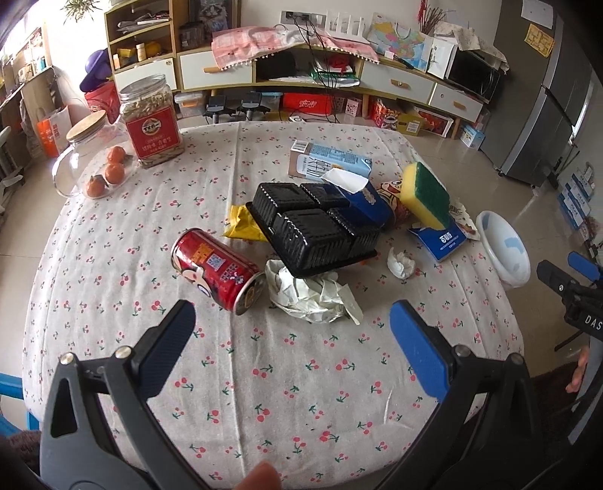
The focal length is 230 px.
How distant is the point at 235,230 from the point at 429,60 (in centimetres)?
158.5

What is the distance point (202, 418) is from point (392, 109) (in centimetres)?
143.4

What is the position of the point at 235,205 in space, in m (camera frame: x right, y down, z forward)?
(-0.075, -0.043, 0.303)

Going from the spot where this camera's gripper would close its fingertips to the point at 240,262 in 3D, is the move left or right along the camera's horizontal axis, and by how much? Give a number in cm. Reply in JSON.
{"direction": "left", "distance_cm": 4.5}

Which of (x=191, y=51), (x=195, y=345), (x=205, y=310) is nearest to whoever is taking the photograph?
(x=195, y=345)

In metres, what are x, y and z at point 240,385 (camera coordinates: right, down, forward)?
(-0.047, 0.136, 0.178)

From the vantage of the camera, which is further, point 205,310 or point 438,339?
point 205,310

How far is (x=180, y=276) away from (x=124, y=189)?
0.215m

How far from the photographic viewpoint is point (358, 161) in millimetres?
309

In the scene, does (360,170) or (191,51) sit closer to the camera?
(360,170)

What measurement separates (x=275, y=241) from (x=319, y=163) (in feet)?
0.528

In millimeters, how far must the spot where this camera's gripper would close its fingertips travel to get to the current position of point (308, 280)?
69

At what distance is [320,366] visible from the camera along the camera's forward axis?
0.198 metres

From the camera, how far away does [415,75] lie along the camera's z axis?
92.5 centimetres

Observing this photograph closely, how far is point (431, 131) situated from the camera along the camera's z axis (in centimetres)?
127.1

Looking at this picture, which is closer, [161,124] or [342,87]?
[161,124]

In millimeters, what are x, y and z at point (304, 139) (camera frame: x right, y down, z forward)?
(24, -188, 418)

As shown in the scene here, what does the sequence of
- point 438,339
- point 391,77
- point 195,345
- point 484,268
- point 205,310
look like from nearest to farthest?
1. point 438,339
2. point 195,345
3. point 205,310
4. point 484,268
5. point 391,77

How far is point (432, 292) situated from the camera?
0.249m

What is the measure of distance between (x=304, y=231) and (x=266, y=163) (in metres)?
0.217

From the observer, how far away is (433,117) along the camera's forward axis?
3.864ft

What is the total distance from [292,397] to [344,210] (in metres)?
0.193

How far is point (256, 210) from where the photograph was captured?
23.9 cm

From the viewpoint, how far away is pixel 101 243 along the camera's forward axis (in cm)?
25.0

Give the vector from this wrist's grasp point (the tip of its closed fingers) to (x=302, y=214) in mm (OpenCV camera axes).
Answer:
(10, -55, 80)

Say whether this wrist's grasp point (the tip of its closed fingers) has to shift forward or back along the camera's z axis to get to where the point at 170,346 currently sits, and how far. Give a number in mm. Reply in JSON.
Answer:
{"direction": "back", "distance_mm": 52}

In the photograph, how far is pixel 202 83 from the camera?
918 millimetres
